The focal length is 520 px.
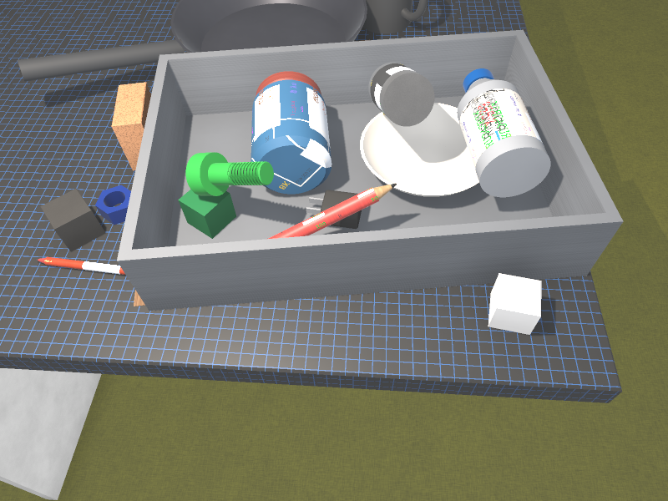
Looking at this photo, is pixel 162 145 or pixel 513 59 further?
pixel 513 59

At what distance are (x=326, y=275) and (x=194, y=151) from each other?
0.232 meters

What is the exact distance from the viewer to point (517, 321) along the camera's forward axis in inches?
15.97

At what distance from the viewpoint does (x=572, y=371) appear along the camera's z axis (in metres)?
0.400

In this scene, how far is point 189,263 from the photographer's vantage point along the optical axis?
1.280 feet

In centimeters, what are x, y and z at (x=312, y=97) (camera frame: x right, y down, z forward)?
(-2.0, -14.7, 49.5)

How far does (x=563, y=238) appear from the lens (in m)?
0.401

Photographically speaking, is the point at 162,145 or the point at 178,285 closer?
the point at 178,285

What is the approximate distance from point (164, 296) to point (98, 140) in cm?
24.7

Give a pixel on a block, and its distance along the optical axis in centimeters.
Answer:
[73, 220], 45.9 centimeters

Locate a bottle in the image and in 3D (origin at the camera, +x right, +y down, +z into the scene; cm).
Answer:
(501, 136), at (14.0, -9.5, 43.1)

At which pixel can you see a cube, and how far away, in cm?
(515,304), 39.8 cm

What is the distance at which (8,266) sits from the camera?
473 mm

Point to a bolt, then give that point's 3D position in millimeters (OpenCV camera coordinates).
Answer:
(220, 174), at (-96, -64, 436)

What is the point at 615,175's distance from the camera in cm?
139.8

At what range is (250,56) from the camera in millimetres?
532

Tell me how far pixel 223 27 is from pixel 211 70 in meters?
0.183

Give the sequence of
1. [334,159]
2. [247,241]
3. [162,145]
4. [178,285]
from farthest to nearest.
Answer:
[334,159]
[162,145]
[178,285]
[247,241]

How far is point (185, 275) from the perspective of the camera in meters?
0.402

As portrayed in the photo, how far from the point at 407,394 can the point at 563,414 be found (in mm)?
309

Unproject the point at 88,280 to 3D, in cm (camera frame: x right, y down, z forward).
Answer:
(-21.9, 2.7, 46.2)
